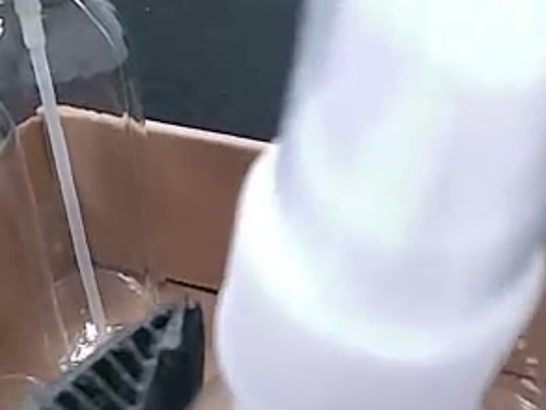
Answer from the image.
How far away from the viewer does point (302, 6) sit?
about 35.7 cm
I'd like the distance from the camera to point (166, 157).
about 20.0 cm
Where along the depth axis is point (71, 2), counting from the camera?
about 15.9 cm
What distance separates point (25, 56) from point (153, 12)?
about 20.5 cm
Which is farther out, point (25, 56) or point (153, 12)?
point (153, 12)
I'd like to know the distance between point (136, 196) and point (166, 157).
about 1.2 cm
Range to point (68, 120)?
about 17.5 cm
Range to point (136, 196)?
about 19.9 cm
